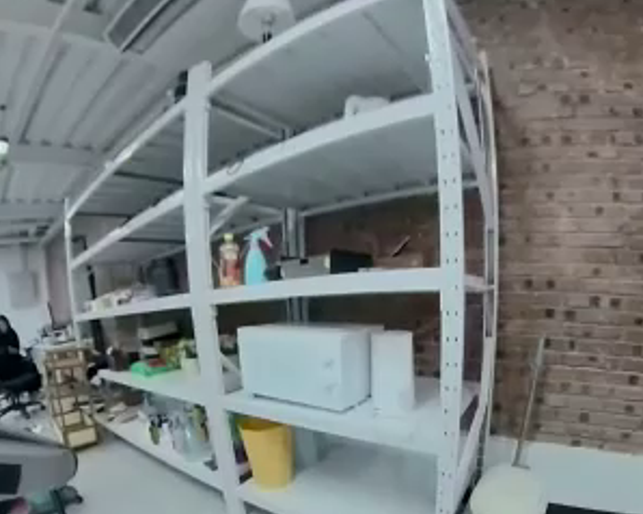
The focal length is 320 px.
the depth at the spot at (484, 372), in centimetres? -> 102.8 centimetres
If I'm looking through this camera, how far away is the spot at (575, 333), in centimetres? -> 100.7 centimetres
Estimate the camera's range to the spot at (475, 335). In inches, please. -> 48.7 inches
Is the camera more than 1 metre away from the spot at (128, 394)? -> yes
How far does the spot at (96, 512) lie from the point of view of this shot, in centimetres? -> 119.8 centimetres
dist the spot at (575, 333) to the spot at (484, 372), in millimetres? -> 404 millimetres
